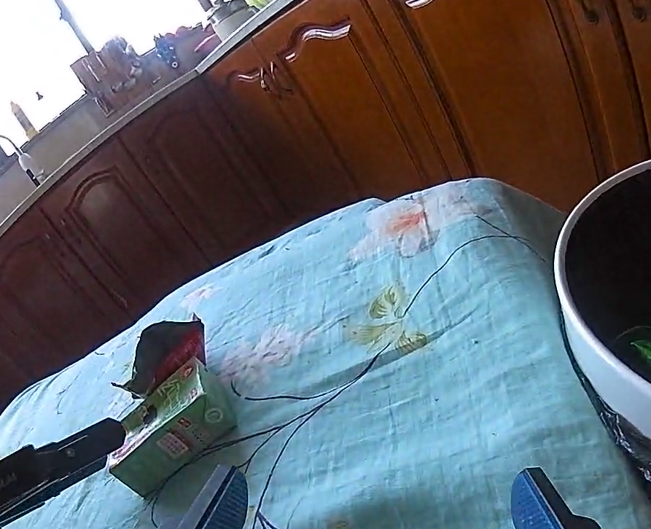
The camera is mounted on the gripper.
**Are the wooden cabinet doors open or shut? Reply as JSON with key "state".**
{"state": "shut"}

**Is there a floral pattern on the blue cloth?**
Yes, the blue cloth has a floral pattern.

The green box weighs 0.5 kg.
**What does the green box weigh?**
The green box weighs 0.5 kg.

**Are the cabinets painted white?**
No, they're reddish brown.

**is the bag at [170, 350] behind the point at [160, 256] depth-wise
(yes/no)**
No.

